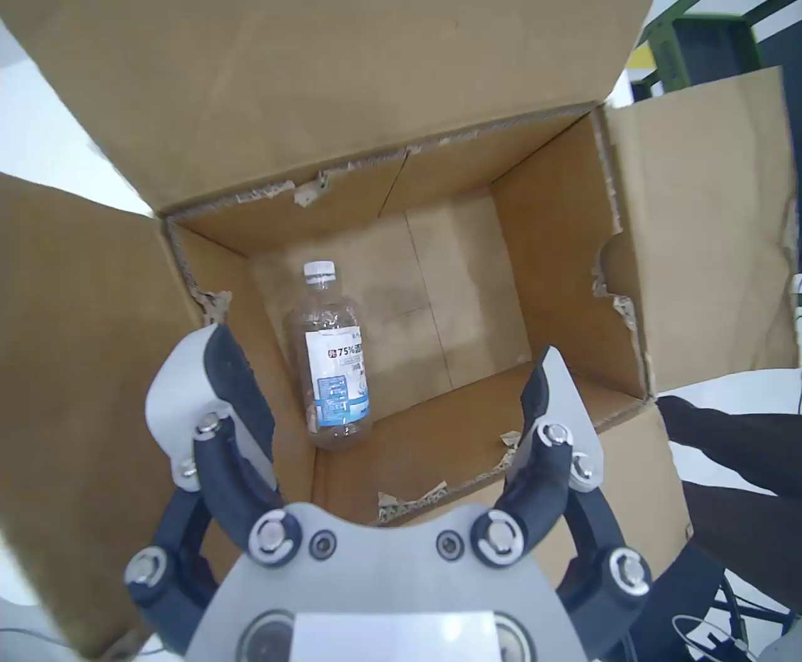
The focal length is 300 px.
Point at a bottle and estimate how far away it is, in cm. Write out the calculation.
Pixel: (327, 331)
Opposite edges: (317, 261), (342, 446)
Apparent span = √((342 - 317)² + (446 - 261)²) = 187 px
Physical span ≈ 18.4 cm
Distance = focal length · physical span / apparent span = 300 · 18.4 / 187 = 29.5 cm
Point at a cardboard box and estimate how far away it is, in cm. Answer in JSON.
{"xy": [628, 237], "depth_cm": 22.1}
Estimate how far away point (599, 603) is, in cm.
5.8
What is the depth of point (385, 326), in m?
0.350
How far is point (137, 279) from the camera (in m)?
0.133
